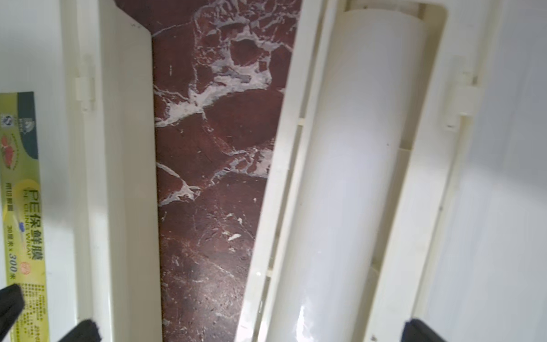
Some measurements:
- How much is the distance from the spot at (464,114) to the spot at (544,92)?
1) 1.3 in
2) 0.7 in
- 1) 1.3 in
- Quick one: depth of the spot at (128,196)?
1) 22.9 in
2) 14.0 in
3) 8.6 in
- 3) 8.6 in
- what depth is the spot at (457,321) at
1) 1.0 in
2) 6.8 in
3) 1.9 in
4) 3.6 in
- 2) 6.8 in
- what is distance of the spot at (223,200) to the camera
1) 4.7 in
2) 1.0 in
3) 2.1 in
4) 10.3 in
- 4) 10.3 in
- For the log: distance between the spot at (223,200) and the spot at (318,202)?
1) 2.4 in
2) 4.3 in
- 2) 4.3 in
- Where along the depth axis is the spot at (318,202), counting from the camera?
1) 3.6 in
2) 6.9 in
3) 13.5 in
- 2) 6.9 in
